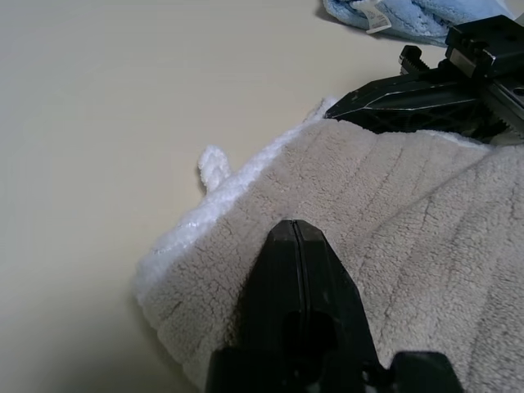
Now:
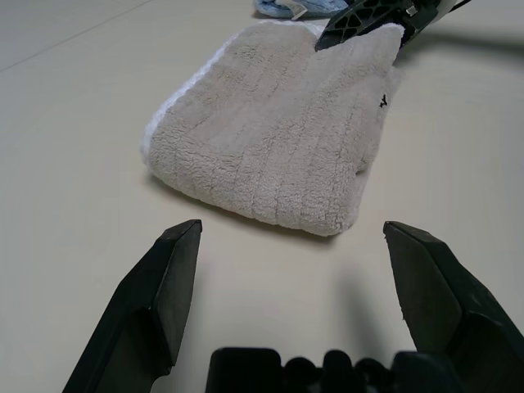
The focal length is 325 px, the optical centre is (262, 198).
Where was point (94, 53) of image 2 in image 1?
[101, 15]
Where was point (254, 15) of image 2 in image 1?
[317, 13]
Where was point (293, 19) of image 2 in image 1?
[368, 32]
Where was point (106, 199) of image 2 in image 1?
[48, 312]
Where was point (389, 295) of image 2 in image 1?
out of view
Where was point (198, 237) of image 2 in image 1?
on the gripper
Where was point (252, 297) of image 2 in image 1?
out of view
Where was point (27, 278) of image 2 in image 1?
out of view
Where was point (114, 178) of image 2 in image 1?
[74, 264]
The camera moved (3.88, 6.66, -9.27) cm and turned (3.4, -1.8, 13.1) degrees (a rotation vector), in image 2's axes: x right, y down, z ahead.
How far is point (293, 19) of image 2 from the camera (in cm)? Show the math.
Match in image 1: (368, 32)
Lens distortion: small
With the camera's turn undone = (368, 32) rotated by (-3.4, 1.8, -13.1) degrees = (338, 34)
Shift in x = 338 − 293 = 45 px
Pixels from centre = 338 − 262 = 76 px
Depth = (focal length × move right − pixels from centre × move ahead) ÷ shift = (325 × 3.88 − 76 × (-9.27)) ÷ 45 = (1261 − (-704.52)) ÷ 45 = 1965.52 ÷ 45 = 43.7 cm
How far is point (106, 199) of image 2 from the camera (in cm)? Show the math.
Match in image 1: (48, 312)
Lens distortion: small
With the camera's turn undone = (48, 312) rotated by (-3.4, 1.8, -13.1) degrees = (90, 377)
Shift in y = 377 − 199 = 178 px
Pixels from centre = 377 − 198 = 179 px
Depth = (focal length × move down − pixels from centre × move ahead) ÷ shift = (325 × 6.66 − 179 × (-9.27)) ÷ 178 = (2164.5 − (-1659.33)) ÷ 178 = 3823.83 ÷ 178 = 21.5 cm
